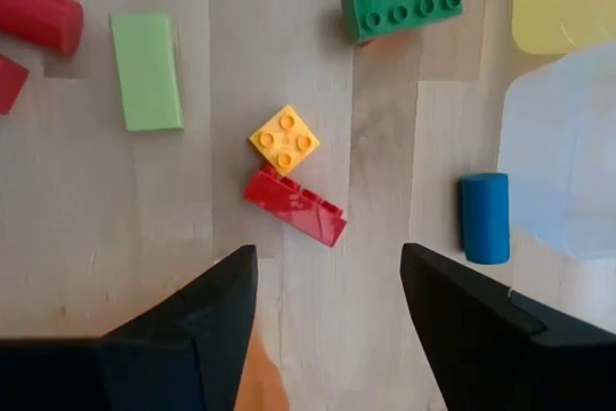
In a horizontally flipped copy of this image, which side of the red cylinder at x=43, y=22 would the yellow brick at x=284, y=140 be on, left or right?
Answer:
Left
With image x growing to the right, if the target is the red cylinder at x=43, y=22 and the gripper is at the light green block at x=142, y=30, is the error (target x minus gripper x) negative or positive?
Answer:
Negative
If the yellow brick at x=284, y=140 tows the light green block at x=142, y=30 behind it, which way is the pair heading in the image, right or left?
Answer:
Right
